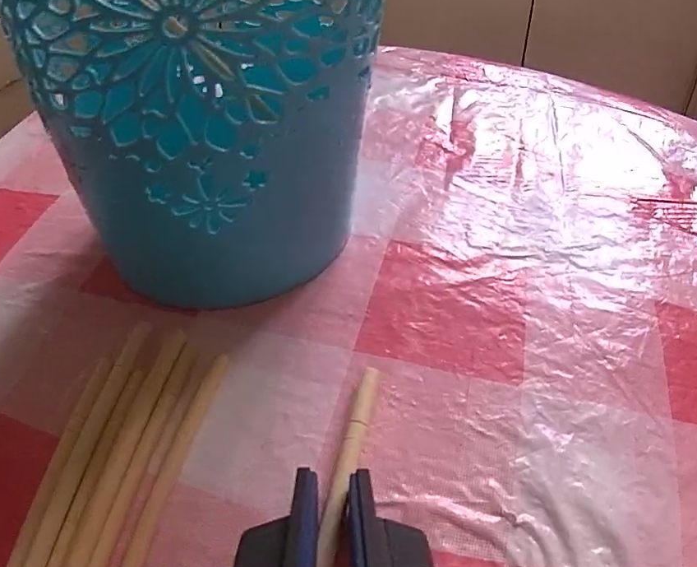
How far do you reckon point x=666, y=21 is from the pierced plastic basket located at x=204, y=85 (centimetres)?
Approx. 104.0 cm

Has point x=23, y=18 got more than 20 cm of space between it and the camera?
No

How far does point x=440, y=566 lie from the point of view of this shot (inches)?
Approx. 4.3 in

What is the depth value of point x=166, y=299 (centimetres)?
Approx. 16.7 cm

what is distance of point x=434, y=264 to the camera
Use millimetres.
Approx. 186 mm

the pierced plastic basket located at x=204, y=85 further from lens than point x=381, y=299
No

